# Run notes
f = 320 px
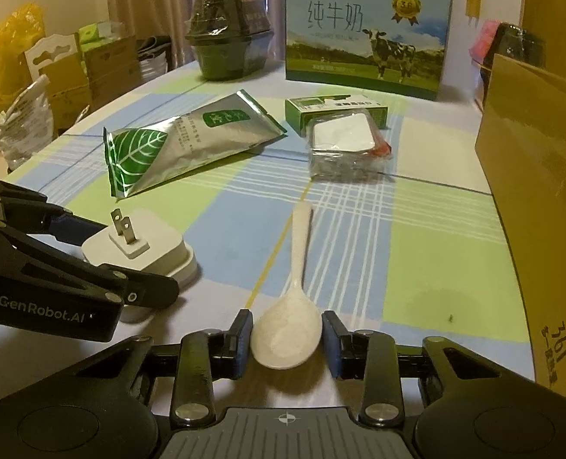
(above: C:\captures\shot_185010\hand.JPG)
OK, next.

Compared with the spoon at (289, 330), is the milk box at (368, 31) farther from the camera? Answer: Yes
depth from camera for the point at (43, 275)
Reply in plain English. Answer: The depth at the point at (43, 275) is 9.3 centimetres.
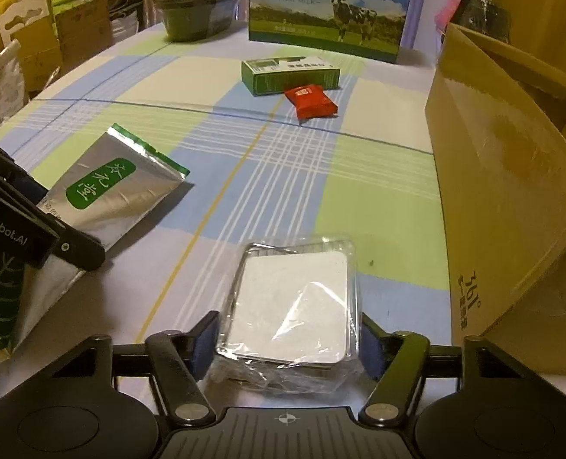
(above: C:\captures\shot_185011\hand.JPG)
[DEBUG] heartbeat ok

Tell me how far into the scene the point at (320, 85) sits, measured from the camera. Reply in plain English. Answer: Relative to the camera, the point at (320, 85) sits at a depth of 38.0 centimetres.
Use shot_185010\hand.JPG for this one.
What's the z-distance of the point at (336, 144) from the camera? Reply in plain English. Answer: The depth of the point at (336, 144) is 28.1 centimetres.
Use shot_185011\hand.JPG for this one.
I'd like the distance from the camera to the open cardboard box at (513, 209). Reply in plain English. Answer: The open cardboard box at (513, 209) is at a depth of 12.9 centimetres.
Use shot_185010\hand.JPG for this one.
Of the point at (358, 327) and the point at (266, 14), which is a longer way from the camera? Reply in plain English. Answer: Of the point at (358, 327) and the point at (266, 14), the one with the larger depth is the point at (266, 14).
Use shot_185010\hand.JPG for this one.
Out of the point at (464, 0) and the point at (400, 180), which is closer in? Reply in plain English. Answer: Comparing how far the point at (464, 0) and the point at (400, 180) are from the camera, the nearer is the point at (400, 180).
